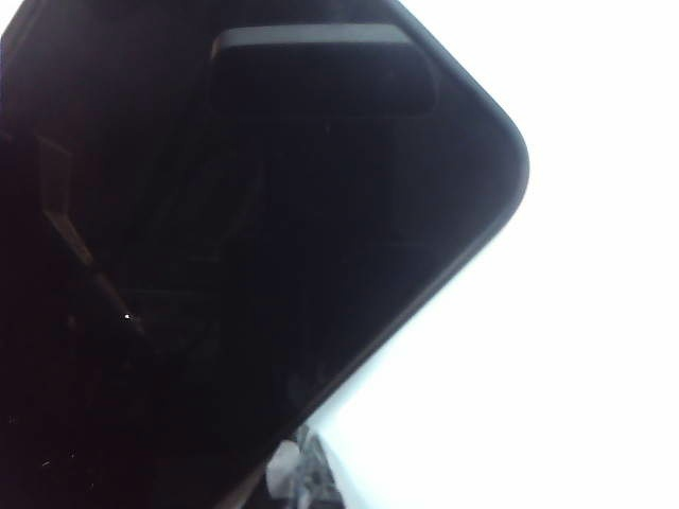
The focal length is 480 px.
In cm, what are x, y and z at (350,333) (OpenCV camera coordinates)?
(0.1, 1.7, 10.1)

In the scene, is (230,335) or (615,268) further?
(230,335)

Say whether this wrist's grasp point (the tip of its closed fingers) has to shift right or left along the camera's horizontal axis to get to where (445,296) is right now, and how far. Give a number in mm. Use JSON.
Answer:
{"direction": "right", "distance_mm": 29}

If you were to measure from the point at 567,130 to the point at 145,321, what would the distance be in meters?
0.100

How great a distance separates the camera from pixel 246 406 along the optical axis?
0.110m

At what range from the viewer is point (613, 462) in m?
0.084

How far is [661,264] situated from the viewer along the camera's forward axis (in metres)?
0.081

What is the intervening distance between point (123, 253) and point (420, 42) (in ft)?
0.276

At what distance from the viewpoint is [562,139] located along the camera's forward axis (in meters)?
0.087

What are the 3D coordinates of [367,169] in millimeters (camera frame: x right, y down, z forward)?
(5, -17, 100)

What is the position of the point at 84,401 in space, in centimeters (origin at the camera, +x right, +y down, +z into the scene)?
(-6.6, 3.8, 12.3)

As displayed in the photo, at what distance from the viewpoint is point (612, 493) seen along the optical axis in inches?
3.30

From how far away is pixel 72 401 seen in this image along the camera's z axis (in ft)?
0.404

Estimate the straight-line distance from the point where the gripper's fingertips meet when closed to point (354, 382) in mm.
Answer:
16

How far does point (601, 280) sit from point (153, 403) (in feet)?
0.337

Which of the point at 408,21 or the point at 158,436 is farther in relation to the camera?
the point at 158,436

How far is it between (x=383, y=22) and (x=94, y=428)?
0.117 metres

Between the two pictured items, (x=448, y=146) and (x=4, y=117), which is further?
(x=4, y=117)

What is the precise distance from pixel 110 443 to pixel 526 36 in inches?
5.15

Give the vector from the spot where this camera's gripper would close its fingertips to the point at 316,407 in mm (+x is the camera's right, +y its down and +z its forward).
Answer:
(3, -3, 10)

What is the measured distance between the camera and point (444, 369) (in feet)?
0.313

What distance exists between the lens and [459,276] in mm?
94

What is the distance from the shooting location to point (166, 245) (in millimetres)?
115

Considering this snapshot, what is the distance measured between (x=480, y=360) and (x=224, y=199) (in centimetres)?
6.5
